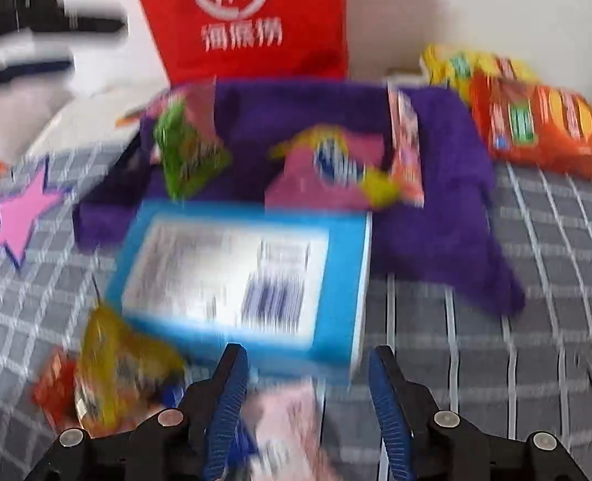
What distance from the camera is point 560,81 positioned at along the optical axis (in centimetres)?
38.6

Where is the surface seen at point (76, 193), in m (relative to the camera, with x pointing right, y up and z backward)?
(-0.252, 0.059, -0.331)

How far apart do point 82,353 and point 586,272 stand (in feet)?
1.246

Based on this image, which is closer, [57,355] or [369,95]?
[57,355]

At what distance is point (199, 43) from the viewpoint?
1.127ft

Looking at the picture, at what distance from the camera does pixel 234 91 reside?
359mm

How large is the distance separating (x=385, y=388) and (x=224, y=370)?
1.88 inches

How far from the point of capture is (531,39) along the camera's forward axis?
1.152 feet

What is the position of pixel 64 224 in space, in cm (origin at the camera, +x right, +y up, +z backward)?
(-24.8, 2.2, -30.4)

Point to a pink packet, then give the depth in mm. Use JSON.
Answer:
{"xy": [295, 449], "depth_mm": 158}

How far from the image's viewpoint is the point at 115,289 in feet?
0.601

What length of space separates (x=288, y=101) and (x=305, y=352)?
0.286 metres

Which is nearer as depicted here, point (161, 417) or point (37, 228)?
point (161, 417)

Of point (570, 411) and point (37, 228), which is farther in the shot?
point (37, 228)

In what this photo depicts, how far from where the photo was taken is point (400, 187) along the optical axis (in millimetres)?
274

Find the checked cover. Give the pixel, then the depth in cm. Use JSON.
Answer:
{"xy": [550, 306], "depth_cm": 20.1}

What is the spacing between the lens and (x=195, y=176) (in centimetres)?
29.4

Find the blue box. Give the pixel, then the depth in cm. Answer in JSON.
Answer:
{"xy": [245, 283], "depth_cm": 17.5}

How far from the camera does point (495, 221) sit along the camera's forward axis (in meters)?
0.253

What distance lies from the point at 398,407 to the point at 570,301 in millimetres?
231
